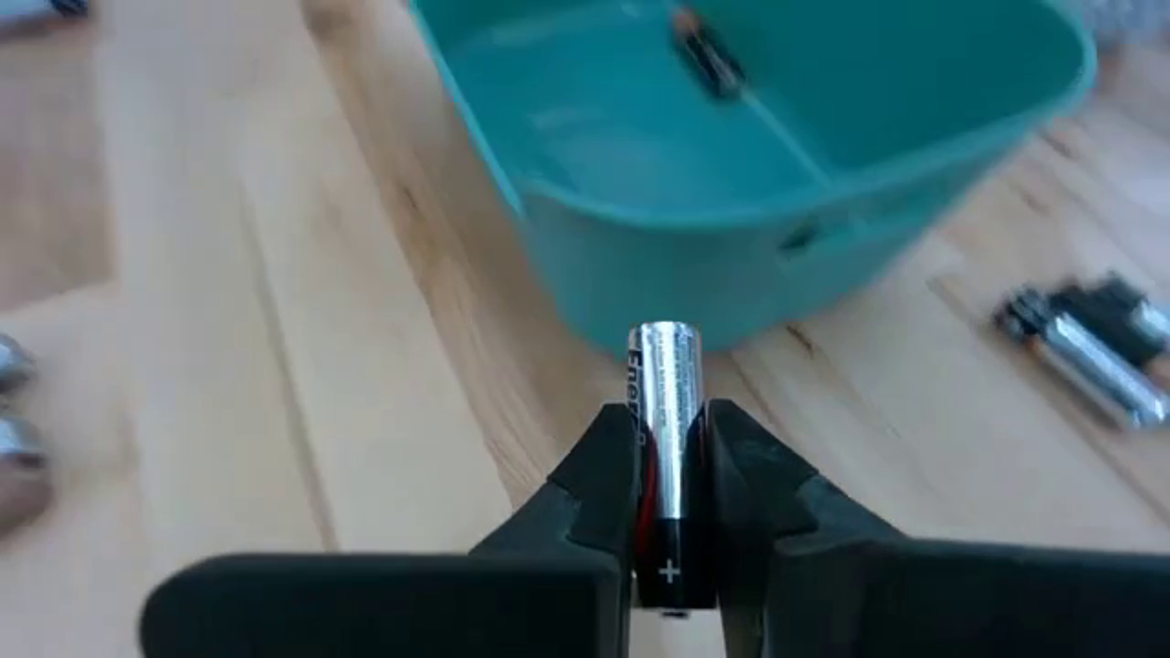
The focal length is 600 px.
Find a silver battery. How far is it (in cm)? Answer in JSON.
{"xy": [668, 401], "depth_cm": 10.3}
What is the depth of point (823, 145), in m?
0.222
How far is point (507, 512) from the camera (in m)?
0.156
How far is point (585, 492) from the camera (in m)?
0.072
